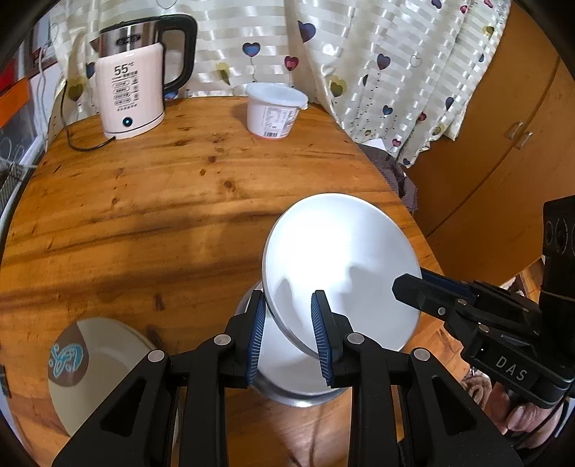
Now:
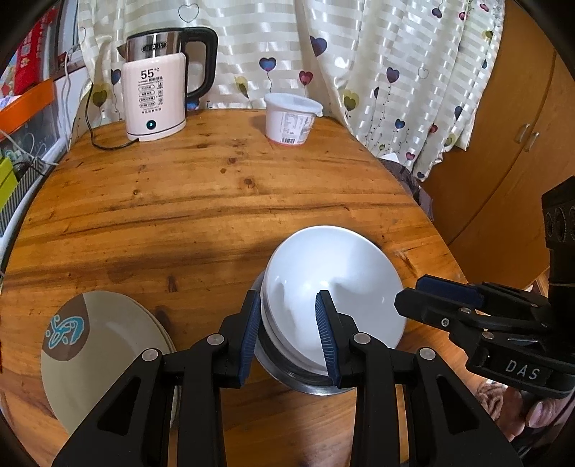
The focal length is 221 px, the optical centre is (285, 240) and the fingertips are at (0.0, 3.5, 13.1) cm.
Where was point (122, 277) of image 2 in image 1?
[110, 297]
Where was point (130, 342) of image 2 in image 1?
[127, 363]
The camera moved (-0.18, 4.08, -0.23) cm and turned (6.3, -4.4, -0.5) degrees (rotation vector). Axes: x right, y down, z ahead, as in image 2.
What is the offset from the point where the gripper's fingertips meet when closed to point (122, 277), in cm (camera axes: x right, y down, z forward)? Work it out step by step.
Match in image 1: (110, 297)
Lens distortion: too large to triangulate
Depth by eye ~ 18.8 cm
Right of the camera ~ -17.7 cm
Down from the camera ~ 4.0 cm
Offset = (right, down, depth) - fingertips = (-17.7, 4.0, 18.8) - (0.0, 3.5, 13.1) = (-17.7, 0.5, 5.7) cm
Between the fingers? no
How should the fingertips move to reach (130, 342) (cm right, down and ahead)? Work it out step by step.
Match in image 1: (127, 363)
Lens distortion: too large to triangulate
Depth by eye ~ 13.1 cm
Right of the camera ~ -12.4 cm
Down from the camera ~ 8.2 cm
Offset = (right, down, depth) - fingertips = (-12.4, 8.2, 13.1) - (0.0, 3.5, 13.1) = (-12.4, 4.7, 0.0) cm
Between the fingers? no
